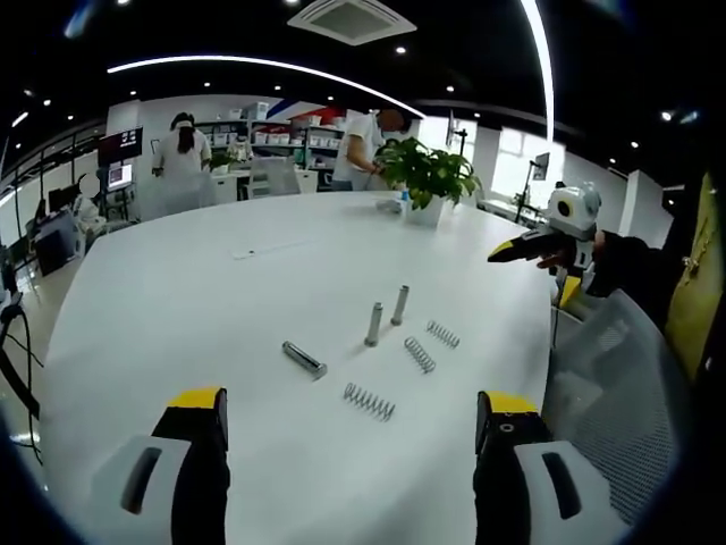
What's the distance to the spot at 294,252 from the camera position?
51.9 centimetres
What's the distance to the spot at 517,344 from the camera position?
31.8 centimetres
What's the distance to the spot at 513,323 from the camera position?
37.0 centimetres
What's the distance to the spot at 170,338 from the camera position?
24.0 centimetres
